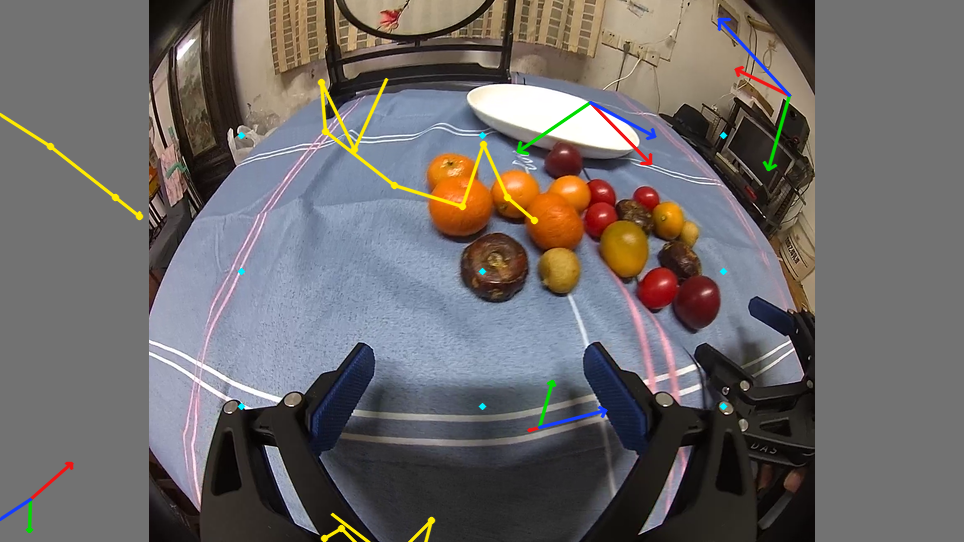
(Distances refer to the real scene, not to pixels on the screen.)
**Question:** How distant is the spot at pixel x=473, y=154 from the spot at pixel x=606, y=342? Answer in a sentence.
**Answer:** In the real scene, the spot at pixel x=606, y=342 and the spot at pixel x=473, y=154 are separated by 22 cm, point to point.

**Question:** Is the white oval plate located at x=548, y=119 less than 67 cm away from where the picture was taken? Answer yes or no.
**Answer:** Yes.

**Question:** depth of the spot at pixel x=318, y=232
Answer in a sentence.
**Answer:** The depth of the spot at pixel x=318, y=232 is 18 cm.

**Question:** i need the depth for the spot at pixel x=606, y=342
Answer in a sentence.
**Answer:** The depth of the spot at pixel x=606, y=342 is 14 cm.

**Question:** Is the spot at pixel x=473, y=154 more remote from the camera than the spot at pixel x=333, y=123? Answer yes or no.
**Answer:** No.

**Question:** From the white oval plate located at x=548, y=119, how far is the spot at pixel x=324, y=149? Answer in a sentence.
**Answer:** From the white oval plate located at x=548, y=119 to the spot at pixel x=324, y=149 it is 33 cm.

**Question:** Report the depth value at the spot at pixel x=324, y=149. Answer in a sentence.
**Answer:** The distance from the camera to the spot at pixel x=324, y=149 is 26 cm.

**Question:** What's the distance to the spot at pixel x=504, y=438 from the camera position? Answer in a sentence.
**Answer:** Along the camera's viewing axis, the spot at pixel x=504, y=438 is 11 cm out.

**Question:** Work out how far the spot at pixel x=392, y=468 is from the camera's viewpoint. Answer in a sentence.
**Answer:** The spot at pixel x=392, y=468 has a depth from the camera of 10 cm.

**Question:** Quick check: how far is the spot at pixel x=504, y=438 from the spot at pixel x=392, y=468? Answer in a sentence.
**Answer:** The distance of the spot at pixel x=504, y=438 from the spot at pixel x=392, y=468 is about 6 cm.

